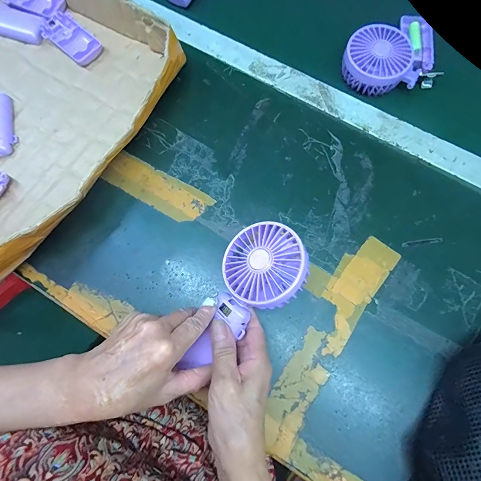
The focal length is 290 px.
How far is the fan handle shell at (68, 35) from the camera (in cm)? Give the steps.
Opposite edges: (48, 18), (94, 60)
True size ≈ 9.1 cm
Size in the image = √((94 − 48)² + (60 − 18)²) = 62 px
Depth = focal length × true size / size in the image = 290 × 9.1 / 62 = 42.6 cm
